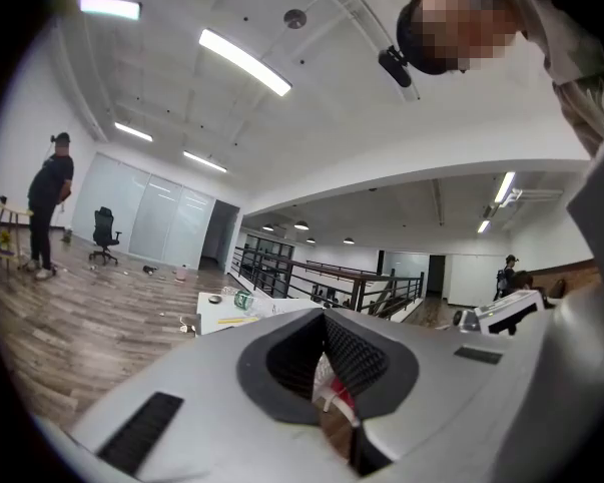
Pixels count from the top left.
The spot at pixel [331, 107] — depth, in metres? ~1.977 metres
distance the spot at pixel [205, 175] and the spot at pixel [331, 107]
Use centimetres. ~412.3 centimetres
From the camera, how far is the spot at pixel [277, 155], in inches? ~147.4 inches
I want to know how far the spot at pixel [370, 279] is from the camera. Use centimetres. ~165.7 centimetres
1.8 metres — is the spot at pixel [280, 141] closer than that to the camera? Nope
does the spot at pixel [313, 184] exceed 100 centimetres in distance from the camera Yep
